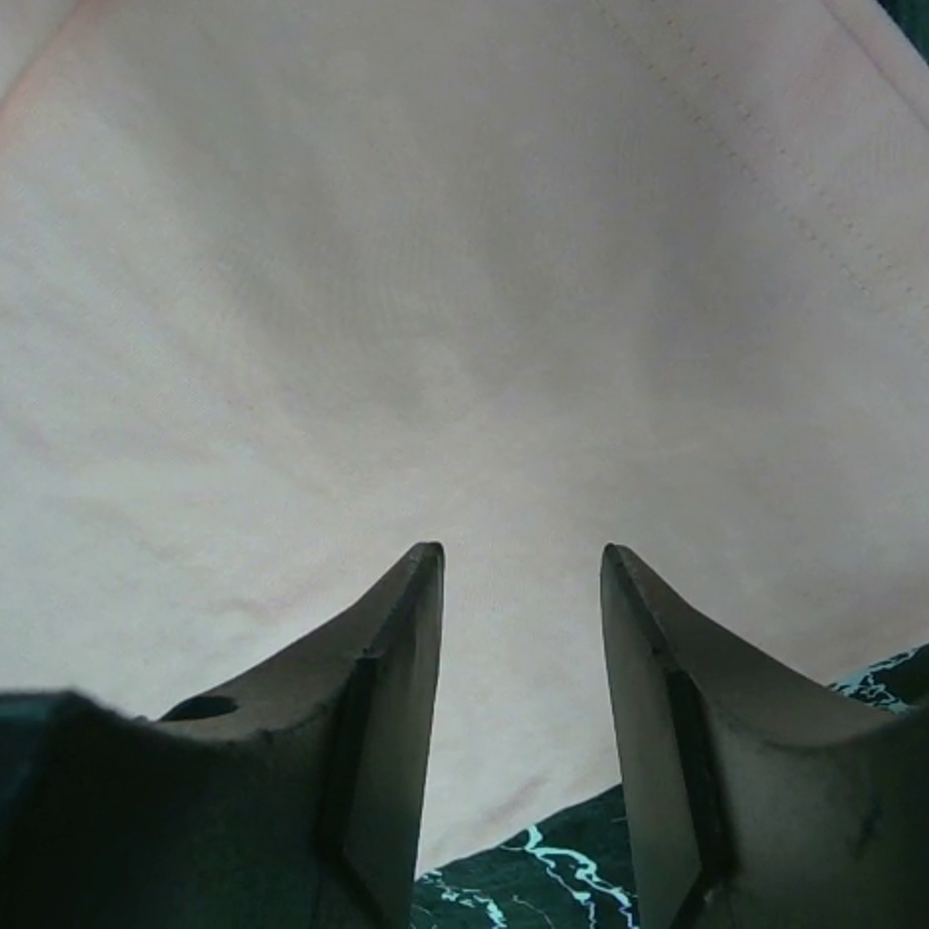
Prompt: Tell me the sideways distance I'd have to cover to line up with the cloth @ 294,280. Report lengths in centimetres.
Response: left by 4.5 cm

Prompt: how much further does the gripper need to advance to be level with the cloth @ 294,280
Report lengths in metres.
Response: approx. 0.047 m

